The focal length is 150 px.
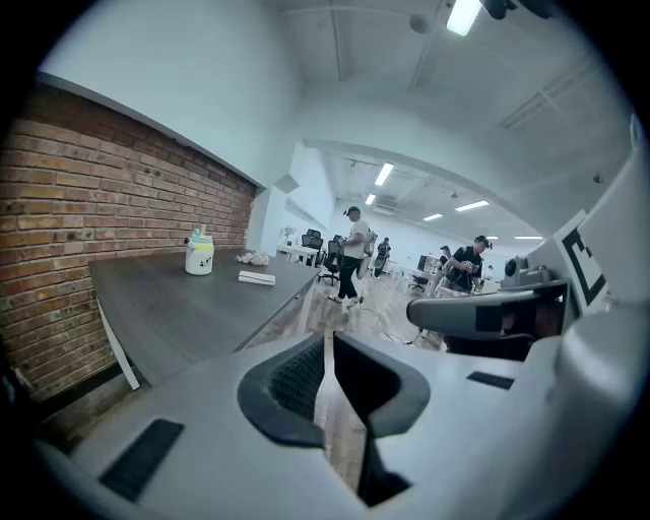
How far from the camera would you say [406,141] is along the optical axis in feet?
4.54

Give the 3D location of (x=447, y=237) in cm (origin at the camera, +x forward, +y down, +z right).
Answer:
(467.7, -76.6, 436.4)

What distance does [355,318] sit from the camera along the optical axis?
214.8 cm

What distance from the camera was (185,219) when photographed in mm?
824

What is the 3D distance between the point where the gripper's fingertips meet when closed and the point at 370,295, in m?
3.52

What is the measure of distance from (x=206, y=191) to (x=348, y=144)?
59.67 inches

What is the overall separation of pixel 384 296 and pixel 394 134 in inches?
128.23

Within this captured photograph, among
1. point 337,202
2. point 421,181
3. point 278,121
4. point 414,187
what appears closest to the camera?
point 278,121

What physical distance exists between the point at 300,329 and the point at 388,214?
4.83m

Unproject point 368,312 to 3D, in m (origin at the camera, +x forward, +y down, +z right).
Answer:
(2.432, 0.902, 0.697)

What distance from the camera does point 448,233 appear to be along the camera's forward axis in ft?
15.58

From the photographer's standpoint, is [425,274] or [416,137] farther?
[425,274]

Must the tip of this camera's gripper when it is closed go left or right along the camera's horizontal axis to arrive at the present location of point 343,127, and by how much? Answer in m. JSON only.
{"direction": "right", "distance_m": 0.194}

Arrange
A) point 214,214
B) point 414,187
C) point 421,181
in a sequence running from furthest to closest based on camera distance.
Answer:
point 414,187, point 421,181, point 214,214

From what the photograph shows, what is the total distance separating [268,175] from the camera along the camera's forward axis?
147.0 centimetres

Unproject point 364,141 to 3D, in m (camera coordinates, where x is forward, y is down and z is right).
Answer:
(1.449, -1.308, 0.422)

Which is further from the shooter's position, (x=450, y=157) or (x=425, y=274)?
(x=425, y=274)

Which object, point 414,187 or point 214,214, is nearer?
point 214,214

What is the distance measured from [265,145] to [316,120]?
2.535 ft

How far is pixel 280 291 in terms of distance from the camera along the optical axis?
62.4cm

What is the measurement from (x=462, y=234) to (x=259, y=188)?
6.33 metres

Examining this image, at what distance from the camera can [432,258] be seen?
4.11 m

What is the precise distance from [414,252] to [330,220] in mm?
3125

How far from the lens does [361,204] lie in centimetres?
501.9

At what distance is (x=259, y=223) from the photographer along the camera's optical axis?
5.148 ft

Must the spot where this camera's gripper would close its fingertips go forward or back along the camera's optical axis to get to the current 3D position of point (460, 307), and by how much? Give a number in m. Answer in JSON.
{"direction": "back", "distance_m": 0.032}

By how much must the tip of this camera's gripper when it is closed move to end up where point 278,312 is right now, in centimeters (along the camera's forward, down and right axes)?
(38.2, 13.0, -16.9)
